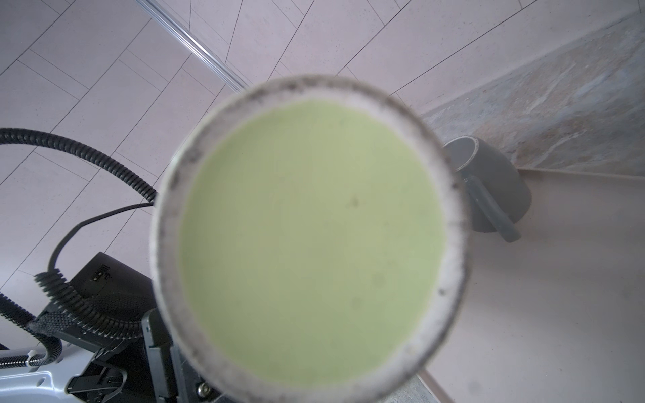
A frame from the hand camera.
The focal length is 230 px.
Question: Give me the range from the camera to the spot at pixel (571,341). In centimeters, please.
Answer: 19.4 centimeters

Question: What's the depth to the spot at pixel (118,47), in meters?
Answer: 0.638 meters

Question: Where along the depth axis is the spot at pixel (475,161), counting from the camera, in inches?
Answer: 9.3 inches

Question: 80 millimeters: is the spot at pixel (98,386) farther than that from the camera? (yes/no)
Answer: Yes

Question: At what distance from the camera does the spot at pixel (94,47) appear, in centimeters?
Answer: 61.4 centimeters

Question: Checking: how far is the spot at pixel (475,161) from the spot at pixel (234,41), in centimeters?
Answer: 71.4 centimeters

